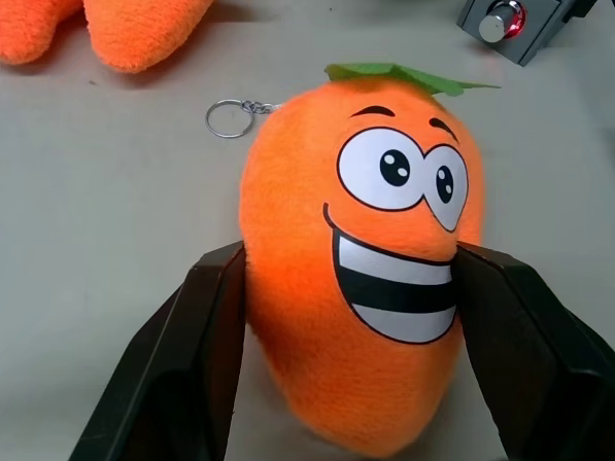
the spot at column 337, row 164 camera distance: 3.6 inches
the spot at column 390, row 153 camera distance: 3.7 inches
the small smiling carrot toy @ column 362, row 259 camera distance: 3.4 inches
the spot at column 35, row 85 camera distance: 5.6 inches
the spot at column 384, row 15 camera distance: 7.3 inches
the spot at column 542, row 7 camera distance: 6.5 inches
